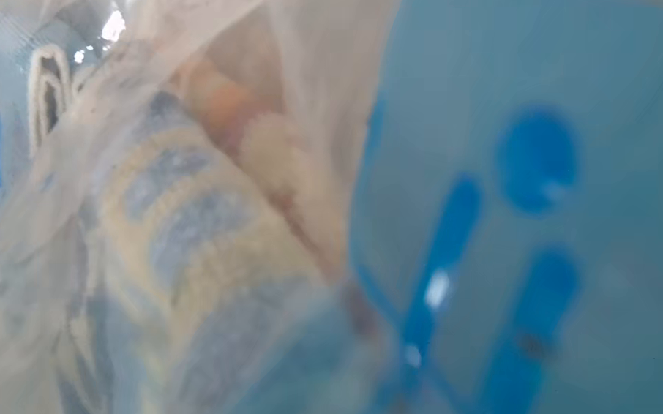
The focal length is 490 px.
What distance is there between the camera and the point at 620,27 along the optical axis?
7.4 centimetres

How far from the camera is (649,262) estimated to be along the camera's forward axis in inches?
3.14

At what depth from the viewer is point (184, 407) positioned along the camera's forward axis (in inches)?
3.43

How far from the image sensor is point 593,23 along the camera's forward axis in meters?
0.076

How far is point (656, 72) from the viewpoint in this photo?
7.3 centimetres
